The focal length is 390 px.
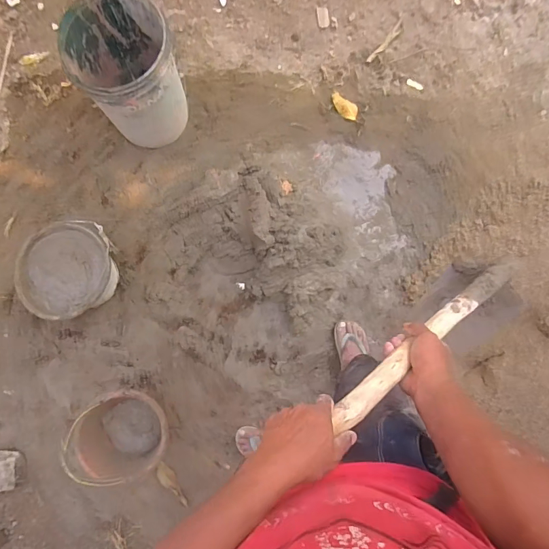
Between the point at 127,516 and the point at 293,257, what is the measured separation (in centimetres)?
105.6

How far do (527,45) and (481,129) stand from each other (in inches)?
12.95

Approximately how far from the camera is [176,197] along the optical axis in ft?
4.492

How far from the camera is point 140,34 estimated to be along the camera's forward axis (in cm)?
127.0

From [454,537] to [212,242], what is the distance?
1.114m

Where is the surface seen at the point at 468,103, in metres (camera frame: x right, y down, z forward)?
(0.665, -0.584, 1.433)

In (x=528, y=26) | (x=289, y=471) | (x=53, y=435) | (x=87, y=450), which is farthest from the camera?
(x=528, y=26)

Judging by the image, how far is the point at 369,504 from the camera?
1.231 ft

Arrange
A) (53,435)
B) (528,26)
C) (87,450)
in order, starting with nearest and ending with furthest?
1. (87,450)
2. (53,435)
3. (528,26)

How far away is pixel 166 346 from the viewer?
135.8 cm

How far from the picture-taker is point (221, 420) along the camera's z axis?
4.384 ft

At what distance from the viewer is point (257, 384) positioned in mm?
1353

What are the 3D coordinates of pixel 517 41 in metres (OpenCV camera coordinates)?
(0.832, -0.798, 1.456)

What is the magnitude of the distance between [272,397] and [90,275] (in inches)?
28.72

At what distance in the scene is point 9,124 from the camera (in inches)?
57.27

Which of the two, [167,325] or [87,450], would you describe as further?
[167,325]

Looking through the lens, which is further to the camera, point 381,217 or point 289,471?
point 381,217

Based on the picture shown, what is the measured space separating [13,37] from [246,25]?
0.895 m

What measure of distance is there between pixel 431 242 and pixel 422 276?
0.128 metres

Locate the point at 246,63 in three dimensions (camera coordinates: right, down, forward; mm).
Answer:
(-105, -756, 1458)

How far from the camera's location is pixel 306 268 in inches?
51.49

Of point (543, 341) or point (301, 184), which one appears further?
point (301, 184)

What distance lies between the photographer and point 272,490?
38.9cm
